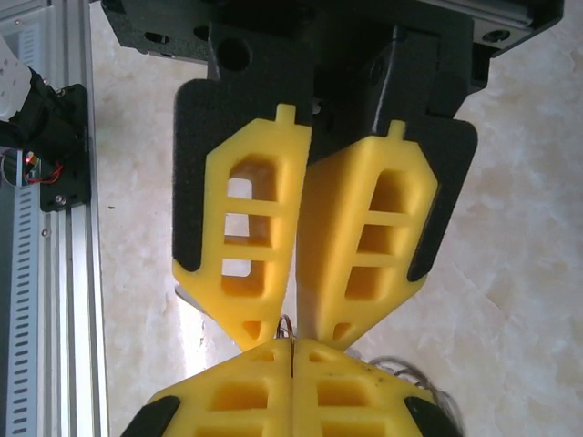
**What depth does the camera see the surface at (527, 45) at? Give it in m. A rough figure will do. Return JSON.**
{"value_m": 0.45}

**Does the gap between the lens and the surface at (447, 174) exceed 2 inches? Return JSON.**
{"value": true}

